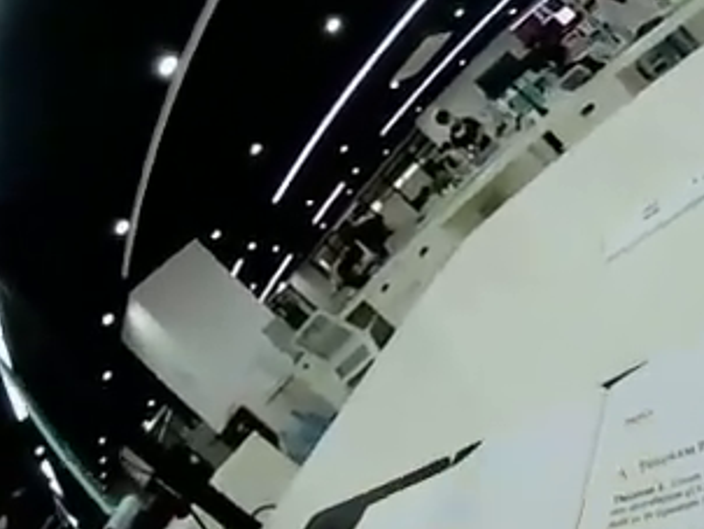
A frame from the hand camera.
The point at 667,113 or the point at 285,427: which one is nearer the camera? the point at 667,113
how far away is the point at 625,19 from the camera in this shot approximately 3.34 meters
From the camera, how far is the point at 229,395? approximately 4.27 meters
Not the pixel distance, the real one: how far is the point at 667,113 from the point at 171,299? approximately 4.69 meters
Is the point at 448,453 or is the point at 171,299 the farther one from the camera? the point at 171,299
